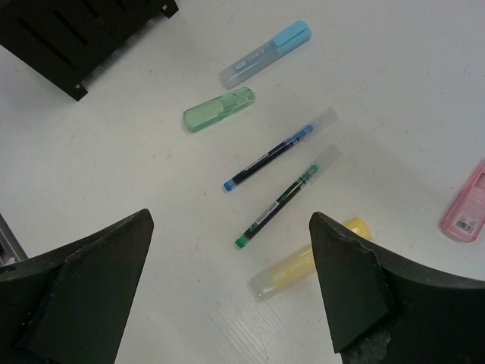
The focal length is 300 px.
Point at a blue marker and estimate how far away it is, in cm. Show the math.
Pixel: (265, 53)
Opposite edges: (222, 84), (309, 26)
Span in pixels = sqrt((309 - 222)**2 + (84 - 26)**2) = 105 px
Actual span ~ 11.9 cm
Depth = focal length * actual span / span in pixels = 300 * 11.9 / 105 = 34.0 cm
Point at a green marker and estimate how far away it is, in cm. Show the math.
Pixel: (218, 110)
Opposite edges: (184, 124), (254, 93)
Span in pixels = sqrt((254 - 184)**2 + (124 - 93)**2) = 77 px
Actual span ~ 8.7 cm
Depth = focal length * actual span / span in pixels = 300 * 8.7 / 77 = 33.9 cm
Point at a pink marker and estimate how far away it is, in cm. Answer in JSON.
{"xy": [466, 205], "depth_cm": 25.7}
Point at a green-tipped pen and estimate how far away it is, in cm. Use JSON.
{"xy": [280, 200], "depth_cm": 29.9}
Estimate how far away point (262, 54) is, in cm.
34.4
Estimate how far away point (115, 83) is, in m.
0.395
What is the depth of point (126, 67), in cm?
39.9
